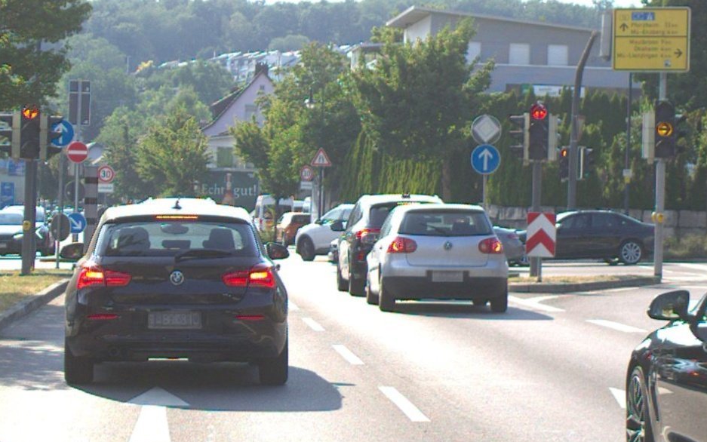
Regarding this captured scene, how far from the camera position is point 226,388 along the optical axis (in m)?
19.9

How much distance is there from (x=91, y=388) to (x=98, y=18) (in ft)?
63.7

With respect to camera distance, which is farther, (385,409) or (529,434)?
(385,409)

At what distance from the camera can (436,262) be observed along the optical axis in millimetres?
34600

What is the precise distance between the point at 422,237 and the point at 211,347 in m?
15.4

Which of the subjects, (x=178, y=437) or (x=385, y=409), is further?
(x=385, y=409)

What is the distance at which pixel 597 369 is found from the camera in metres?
22.7

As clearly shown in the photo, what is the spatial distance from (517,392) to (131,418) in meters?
4.09

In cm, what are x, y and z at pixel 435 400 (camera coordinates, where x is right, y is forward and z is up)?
(60, 1904, -131)

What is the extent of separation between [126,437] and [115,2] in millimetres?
23716

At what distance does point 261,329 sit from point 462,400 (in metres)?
1.67

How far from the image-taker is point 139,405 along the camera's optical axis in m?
19.0

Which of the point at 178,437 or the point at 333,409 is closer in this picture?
the point at 178,437

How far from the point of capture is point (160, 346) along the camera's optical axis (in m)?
19.6

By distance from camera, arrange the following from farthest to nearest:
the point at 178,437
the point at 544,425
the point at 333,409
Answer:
1. the point at 333,409
2. the point at 544,425
3. the point at 178,437

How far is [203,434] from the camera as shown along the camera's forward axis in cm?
1633

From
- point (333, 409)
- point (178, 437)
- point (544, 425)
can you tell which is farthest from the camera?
point (333, 409)

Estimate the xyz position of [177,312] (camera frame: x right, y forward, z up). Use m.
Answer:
(-1.33, 19.52, -0.69)

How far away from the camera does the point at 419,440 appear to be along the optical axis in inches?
632

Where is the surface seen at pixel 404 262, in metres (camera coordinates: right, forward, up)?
(0.68, 35.16, -0.56)

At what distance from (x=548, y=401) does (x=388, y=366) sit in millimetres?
3887

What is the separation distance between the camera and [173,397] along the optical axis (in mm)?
19269

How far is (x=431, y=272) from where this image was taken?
34.6m
